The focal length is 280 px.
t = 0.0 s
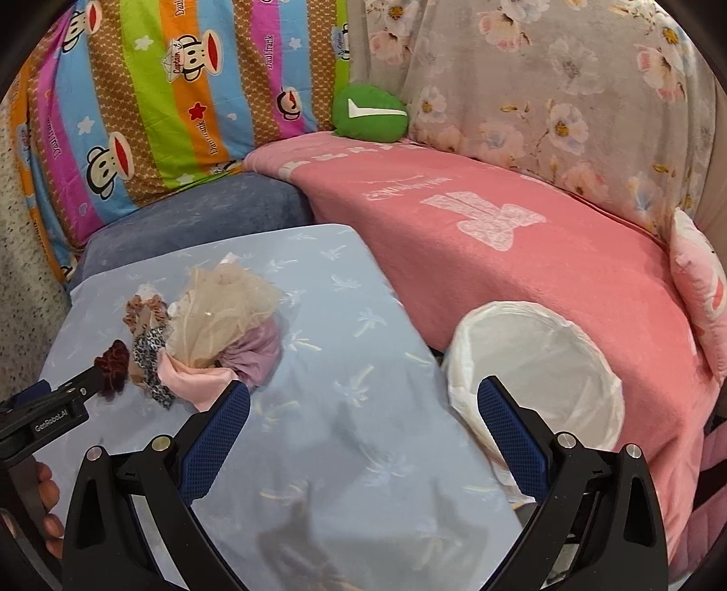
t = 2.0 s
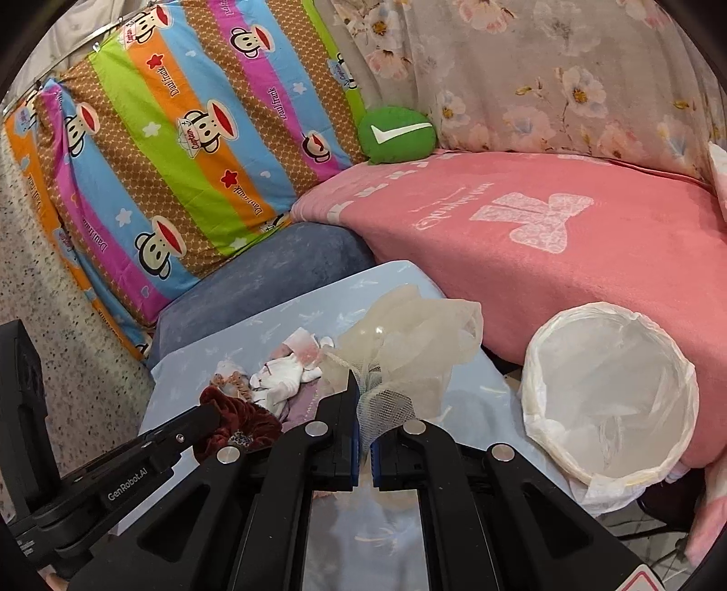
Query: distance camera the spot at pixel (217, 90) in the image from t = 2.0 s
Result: 671 millimeters
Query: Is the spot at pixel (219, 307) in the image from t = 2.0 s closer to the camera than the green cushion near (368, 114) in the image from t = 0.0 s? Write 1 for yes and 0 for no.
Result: 1
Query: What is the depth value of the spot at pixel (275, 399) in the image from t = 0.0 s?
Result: 267 millimeters
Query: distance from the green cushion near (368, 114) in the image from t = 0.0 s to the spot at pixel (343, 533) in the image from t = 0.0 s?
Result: 1338 millimeters
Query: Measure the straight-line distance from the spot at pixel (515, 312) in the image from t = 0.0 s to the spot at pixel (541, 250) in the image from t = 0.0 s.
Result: 171 millimeters
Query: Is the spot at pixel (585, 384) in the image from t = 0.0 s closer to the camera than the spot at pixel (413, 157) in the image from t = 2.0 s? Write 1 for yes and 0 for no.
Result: 1
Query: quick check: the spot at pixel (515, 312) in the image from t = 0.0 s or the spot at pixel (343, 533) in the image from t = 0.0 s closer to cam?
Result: the spot at pixel (343, 533) in the image from t = 0.0 s
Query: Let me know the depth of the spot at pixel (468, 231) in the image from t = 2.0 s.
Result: 484 millimeters
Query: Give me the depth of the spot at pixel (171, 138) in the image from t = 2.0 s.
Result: 653 millimeters
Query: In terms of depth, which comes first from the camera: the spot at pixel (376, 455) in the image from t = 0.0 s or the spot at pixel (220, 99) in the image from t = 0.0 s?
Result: the spot at pixel (376, 455) in the image from t = 0.0 s
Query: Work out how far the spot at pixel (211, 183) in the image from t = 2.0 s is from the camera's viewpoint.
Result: 825 millimeters
